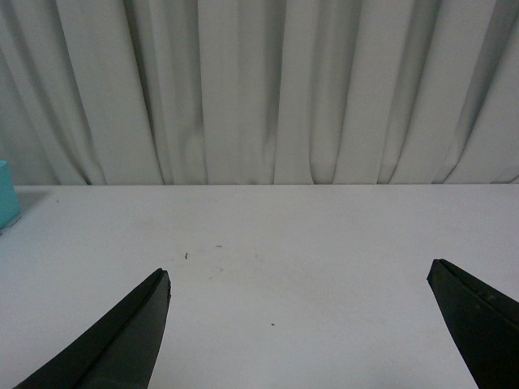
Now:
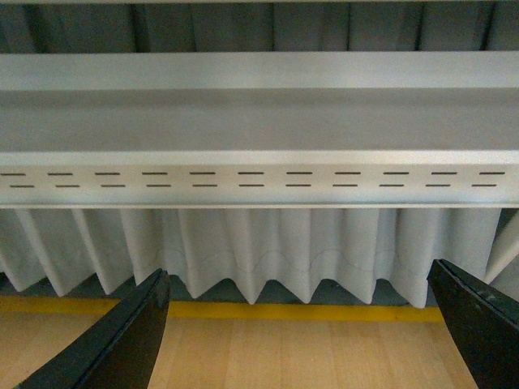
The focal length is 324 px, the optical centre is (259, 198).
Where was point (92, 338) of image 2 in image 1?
on the gripper
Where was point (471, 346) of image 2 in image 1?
on the gripper
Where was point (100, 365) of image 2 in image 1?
on the gripper
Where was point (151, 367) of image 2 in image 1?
on the gripper
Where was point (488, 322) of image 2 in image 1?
on the gripper
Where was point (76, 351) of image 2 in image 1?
on the gripper
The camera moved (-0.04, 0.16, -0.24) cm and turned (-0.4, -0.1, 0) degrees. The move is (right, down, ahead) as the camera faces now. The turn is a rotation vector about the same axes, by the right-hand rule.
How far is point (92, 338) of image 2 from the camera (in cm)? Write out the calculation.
Same point in image 1: it moves with the camera, so can't triangulate
Depth: about 7.1 cm
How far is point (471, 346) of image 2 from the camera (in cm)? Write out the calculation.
Same point in image 1: it moves with the camera, so can't triangulate
Depth: about 8.3 cm
